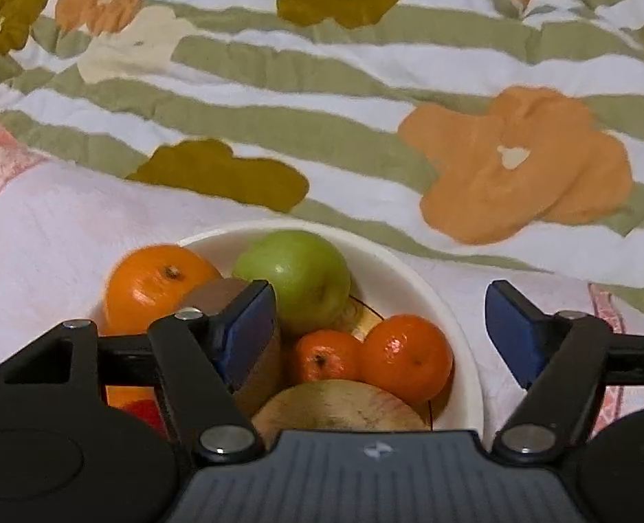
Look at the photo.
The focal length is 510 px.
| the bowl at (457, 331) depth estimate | 21.2 cm |
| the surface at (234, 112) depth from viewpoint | 69.6 cm |
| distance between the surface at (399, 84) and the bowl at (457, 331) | 52.8 cm |
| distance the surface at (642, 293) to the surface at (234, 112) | 56.5 cm |
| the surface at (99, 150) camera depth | 72.0 cm |
